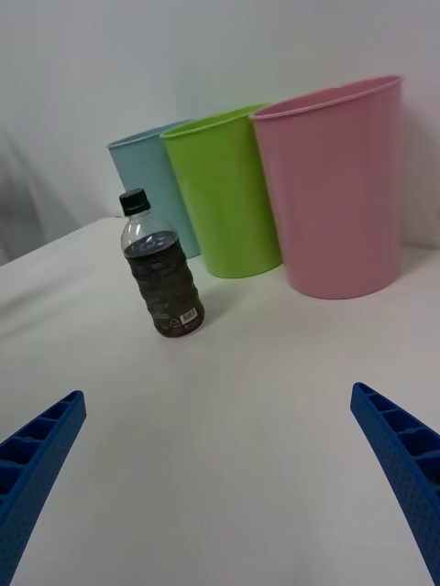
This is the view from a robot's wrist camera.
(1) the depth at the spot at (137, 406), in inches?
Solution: It's about 14.6 inches away.
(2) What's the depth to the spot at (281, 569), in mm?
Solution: Around 217 millimetres.
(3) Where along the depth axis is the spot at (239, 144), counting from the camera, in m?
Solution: That's 0.456 metres.
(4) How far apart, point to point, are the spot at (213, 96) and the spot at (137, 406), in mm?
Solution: 524 millimetres or so.
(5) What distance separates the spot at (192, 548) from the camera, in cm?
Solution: About 24.1 centimetres.
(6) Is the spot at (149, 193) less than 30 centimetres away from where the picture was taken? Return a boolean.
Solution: false
